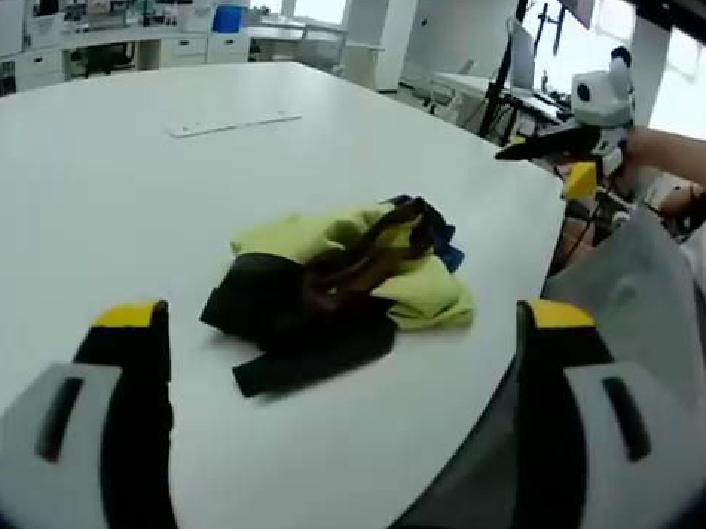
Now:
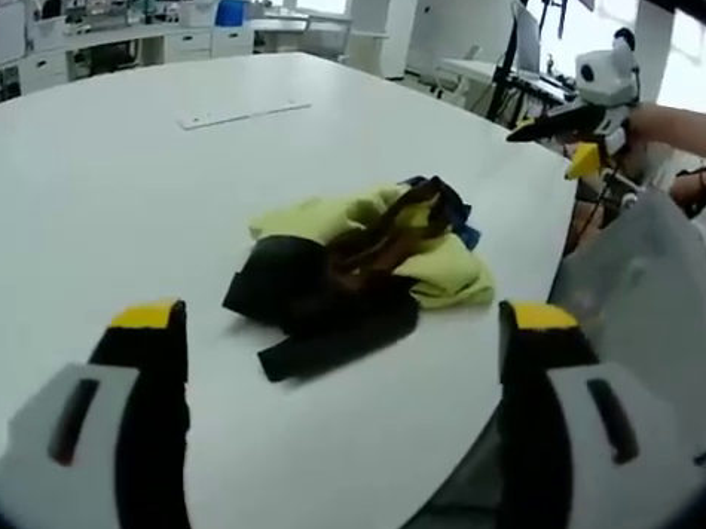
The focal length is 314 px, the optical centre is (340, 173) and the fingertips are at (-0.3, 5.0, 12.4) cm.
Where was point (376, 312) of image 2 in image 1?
[353, 332]
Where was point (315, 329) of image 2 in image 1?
[290, 347]
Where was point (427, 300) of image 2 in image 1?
[405, 322]
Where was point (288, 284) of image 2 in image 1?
[265, 301]
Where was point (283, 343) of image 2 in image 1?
[258, 360]
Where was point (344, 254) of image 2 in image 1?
[321, 274]
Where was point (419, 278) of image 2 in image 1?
[397, 300]
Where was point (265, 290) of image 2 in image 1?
[241, 306]
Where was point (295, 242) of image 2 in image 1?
[272, 260]
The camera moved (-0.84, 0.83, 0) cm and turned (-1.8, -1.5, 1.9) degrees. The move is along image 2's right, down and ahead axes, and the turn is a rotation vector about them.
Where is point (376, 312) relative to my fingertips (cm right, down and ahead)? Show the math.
Same point in image 1: (353, 332)
Lens distortion: too large to triangulate
Estimated depth ≈ 23.5 cm
Right of the camera ≈ 3.0 cm
Down from the camera ≈ 11.3 cm
Offset = (right, down, depth) − fingertips = (3.0, 11.3, 23.5) − (-0.3, 5.0, 12.4) = (3.3, 6.3, 11.1) cm
Between the fingers? no
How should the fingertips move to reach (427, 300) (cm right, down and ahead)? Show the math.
Same point in image 1: (405, 322)
Lens distortion: large, but it has little effect on this depth
Without the rotation = (405, 322) rotated by (1.8, 1.5, -1.9) degrees = (417, 309)
Disparity in x = 417 − 427 = -10 px
Pixels from centre = 417 − 340 = 77 px
Depth = (focal length × move right − pixels from centre × move ahead) ÷ disparity = (314 × (-0.84) − 77 × 0) ÷ (-10) = (-263.76 − 0) ÷ (-10) = -263.76 ÷ (-10) = 26.4 cm
Right of the camera ≈ 8.0 cm
Down from the camera ≈ 11.7 cm
Offset = (right, down, depth) − fingertips = (8.0, 11.7, 26.4) − (-0.3, 5.0, 12.4) = (8.3, 6.7, 14.0) cm
Between the fingers? no
